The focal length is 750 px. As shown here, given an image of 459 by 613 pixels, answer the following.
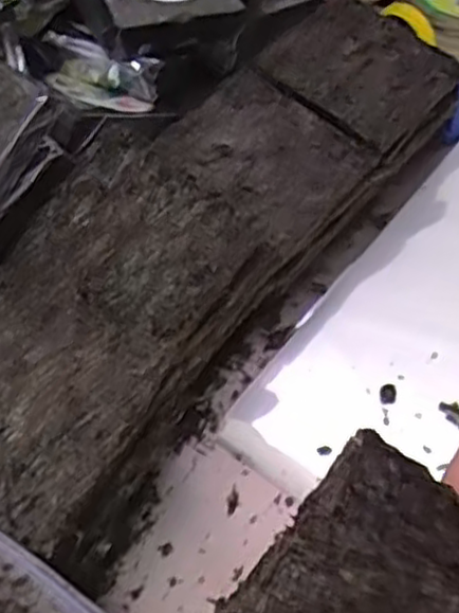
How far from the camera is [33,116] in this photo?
2.262 ft

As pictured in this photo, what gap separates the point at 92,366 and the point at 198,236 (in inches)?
6.27

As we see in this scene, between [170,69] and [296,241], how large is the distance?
376 millimetres

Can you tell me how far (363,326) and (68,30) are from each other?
54.2 centimetres

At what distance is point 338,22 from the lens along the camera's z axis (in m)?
0.91

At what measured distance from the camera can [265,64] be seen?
87.9cm

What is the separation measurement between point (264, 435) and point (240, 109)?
14.17 inches

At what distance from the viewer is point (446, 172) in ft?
3.27

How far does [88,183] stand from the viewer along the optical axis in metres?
0.73

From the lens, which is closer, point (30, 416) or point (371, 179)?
point (30, 416)

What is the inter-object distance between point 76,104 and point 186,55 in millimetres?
188

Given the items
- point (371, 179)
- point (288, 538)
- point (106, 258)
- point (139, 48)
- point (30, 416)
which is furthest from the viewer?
point (139, 48)

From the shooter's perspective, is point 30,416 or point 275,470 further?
point 275,470

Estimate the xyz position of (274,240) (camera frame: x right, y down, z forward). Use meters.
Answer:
(0.045, -0.066, 0.750)

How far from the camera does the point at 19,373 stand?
63.2 cm

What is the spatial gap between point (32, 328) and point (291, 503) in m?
0.28

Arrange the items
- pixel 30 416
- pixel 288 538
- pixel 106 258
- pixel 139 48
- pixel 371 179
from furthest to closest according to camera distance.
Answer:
pixel 139 48 > pixel 371 179 > pixel 106 258 > pixel 30 416 > pixel 288 538

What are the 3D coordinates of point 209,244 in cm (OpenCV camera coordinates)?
(-1.8, -5.8, 69.2)

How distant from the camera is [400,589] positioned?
14.78 inches

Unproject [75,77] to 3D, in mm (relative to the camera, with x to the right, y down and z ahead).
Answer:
(-207, -306, 971)

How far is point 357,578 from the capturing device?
374 millimetres

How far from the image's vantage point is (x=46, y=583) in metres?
0.52

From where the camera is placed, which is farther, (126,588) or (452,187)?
(452,187)
